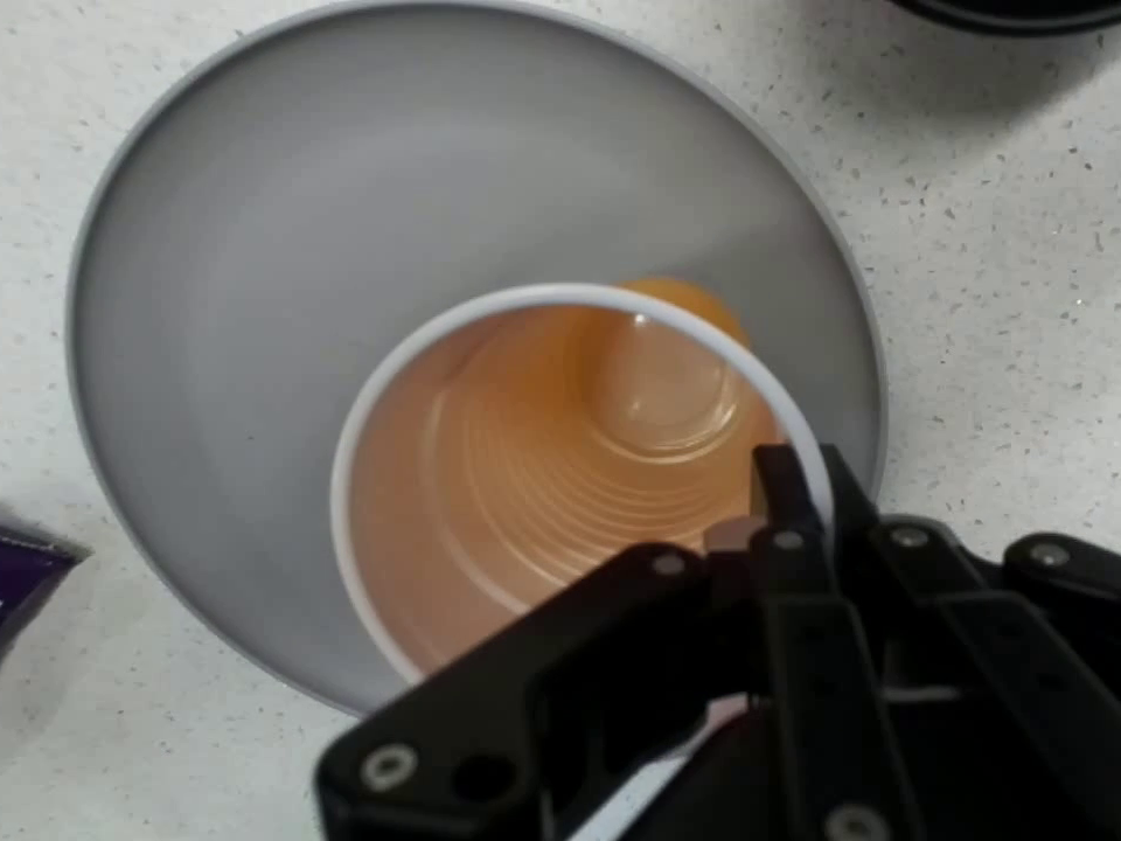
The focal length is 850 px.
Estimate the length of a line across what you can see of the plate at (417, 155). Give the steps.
True size ~ 25.1 cm
Edges: (94, 468), (785, 162)
Size in pixels = sqrt((785 - 94)**2 + (468 - 162)**2) = 756 px
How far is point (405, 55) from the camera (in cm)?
24.0
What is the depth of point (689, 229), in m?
0.259
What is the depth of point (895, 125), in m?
0.246
